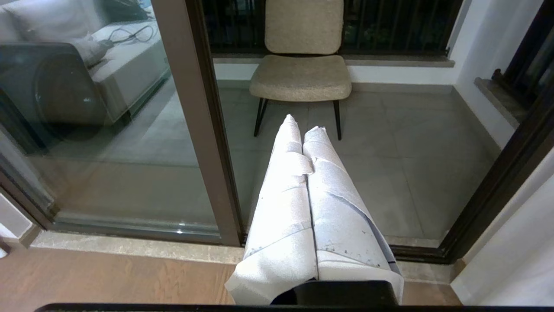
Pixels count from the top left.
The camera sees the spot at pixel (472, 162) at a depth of 1.7m.
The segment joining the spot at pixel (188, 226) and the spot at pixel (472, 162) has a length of 1.7m.
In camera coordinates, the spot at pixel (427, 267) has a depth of 1.2m.
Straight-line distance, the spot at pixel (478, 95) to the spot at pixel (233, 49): 1.8m.
